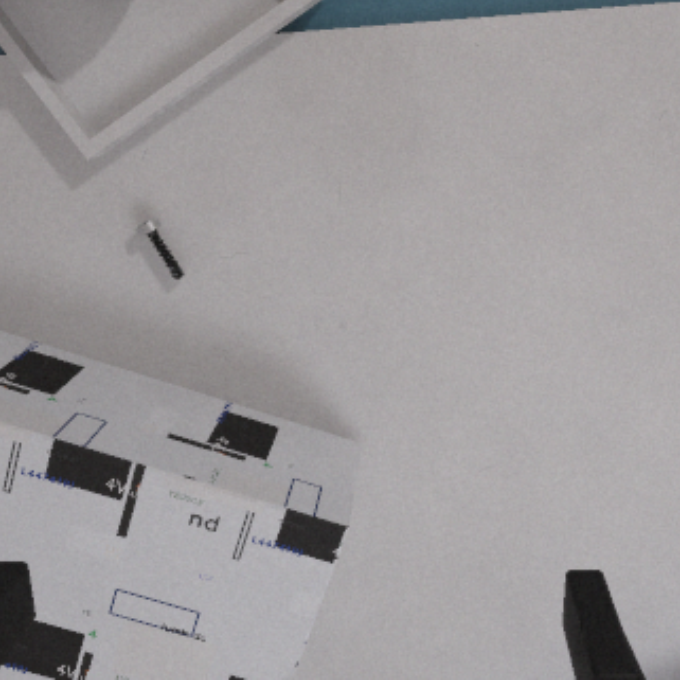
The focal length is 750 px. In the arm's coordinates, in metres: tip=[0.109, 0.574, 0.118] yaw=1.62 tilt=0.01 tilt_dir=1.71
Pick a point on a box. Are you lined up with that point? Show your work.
Box: at (96, 509)
Spot straight below the gripper: (349, 371)
Gap right in the picture ≈ -0.065 m
Gap up in the picture ≈ -0.022 m
Picture right, in the arm's axes = (cos(yaw), sin(yaw)) = (cos(1.62), sin(1.62)) = (-0.049, 0.999)
Picture up, in the arm's axes = (-sin(yaw), cos(yaw)) = (-0.999, -0.049)
Move = gap right × picture right + gap up × picture up = -0.065 × (-0.049, 0.999) + (-0.022) × (-0.999, -0.049) = (0.025, -0.064) m
Target = tip + move = (0.109, 0.574) + (0.025, -0.064) = (0.134, 0.510) m
Length of the move = √(0.025² + (-0.064)²) = 0.069 m
Lined up (within 0.02 m)? 0.069 ≥ 0.02, so no
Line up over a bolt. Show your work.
Bolt: at (159, 246)
Spot straight below the gripper: (349, 371)
Gap right in the picture ≈ -0.058 m
Gap up in the picture ≈ 0.043 m
Picture right, in the arm's axes = (cos(yaw), sin(yaw)) = (cos(1.62), sin(1.62)) = (-0.049, 0.999)
Picture up, in the arm's axes = (-sin(yaw), cos(yaw)) = (-0.999, -0.049)
Move = gap right × picture right + gap up × picture up = -0.058 × (-0.049, 0.999) + 0.043 × (-0.999, -0.049) = (-0.040, -0.060) m
Target = tip + move = (0.109, 0.574) + (-0.040, -0.060) = (0.069, 0.514) m
Length of the move = √((-0.040)² + (-0.060)²) = 0.072 m
Lined up before moving (within 0.02 m)? 0.072 ≥ 0.02, so no
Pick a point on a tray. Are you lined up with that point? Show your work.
Tray: at (132, 22)
Spot straight below the gripper: (349, 371)
Gap right in the picture ≈ -0.062 m
Gap up in the picture ≈ 0.109 m
Picture right, in the arm's axes = (cos(yaw), sin(yaw)) = (cos(1.62), sin(1.62)) = (-0.049, 0.999)
Picture up, in the arm's axes = (-sin(yaw), cos(yaw)) = (-0.999, -0.049)
Move = gap right × picture right + gap up × picture up = -0.062 × (-0.049, 0.999) + 0.109 × (-0.999, -0.049) = (-0.106, -0.067) m
Target = tip + move = (0.109, 0.574) + (-0.106, -0.067) = (0.003, 0.507) m
Length of the move = √((-0.106)² + (-0.067)²) = 0.125 m
Lined up (within 0.02 m)? 0.125 ≥ 0.02, so no
